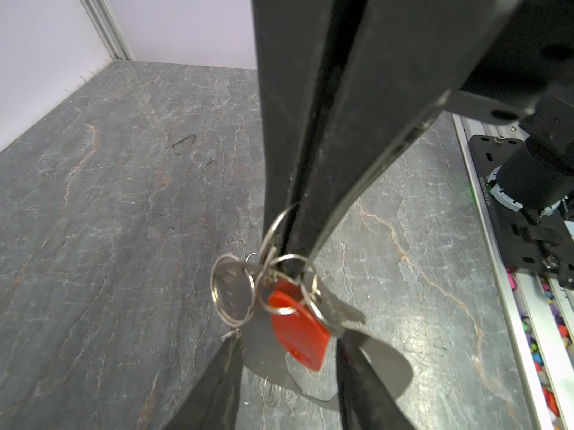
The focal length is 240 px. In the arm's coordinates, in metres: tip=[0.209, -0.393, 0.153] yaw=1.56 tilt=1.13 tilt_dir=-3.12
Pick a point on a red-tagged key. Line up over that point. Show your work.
Red-tagged key: at (302, 335)
Where the gripper would land: (292, 383)
Offset right in the picture ~ 0.008 m
Offset up in the picture ~ 0.001 m
Picture right, in the arm's axes = (cos(yaw), sin(yaw)) = (cos(1.56), sin(1.56)) = (0.011, 1.000)
Picture up, in the arm's axes = (-sin(yaw), cos(yaw)) = (-1.000, 0.011)
Move = offset right * picture right + offset up * picture up = 0.008 * (0.011, 1.000) + 0.001 * (-1.000, 0.011) = (-0.001, 0.008) m
Goal = tip + move = (0.209, -0.393) + (-0.001, 0.008) = (0.208, -0.385) m
Length of the move = sqrt((-0.001)**2 + 0.008**2) = 0.008 m
Lined up to begin with (within 0.02 m)? 0.008 < 0.02, so yes
